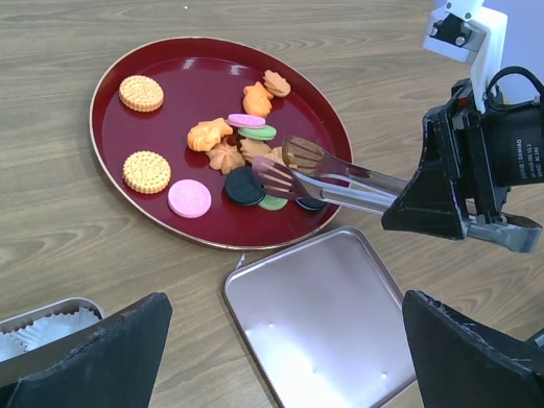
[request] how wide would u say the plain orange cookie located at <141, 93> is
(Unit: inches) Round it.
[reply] Somewhere near 2 in.
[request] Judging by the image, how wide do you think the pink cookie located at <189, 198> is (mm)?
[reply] Maybe 42 mm.
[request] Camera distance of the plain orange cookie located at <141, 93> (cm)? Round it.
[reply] The depth is 45 cm.
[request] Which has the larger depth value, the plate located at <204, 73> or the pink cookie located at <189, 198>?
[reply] The more distant is the plate.
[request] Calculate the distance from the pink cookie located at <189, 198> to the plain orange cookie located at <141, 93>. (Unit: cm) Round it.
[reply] Just about 14 cm.
